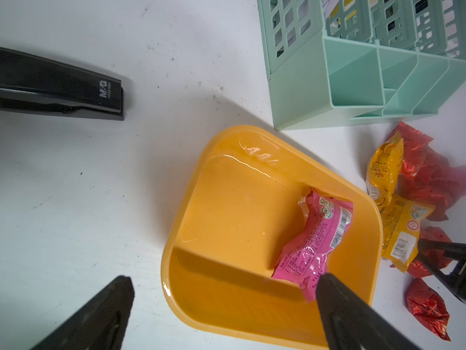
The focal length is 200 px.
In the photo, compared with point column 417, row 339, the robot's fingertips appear higher.
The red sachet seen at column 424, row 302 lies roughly 42.9 centimetres from the fingertips.
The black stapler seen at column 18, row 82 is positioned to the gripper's left.
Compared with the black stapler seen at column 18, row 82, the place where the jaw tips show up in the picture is lower.
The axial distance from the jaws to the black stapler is 8.6 centimetres.
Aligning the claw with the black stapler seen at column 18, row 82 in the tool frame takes 14.5 centimetres left and 7.9 centimetres up.
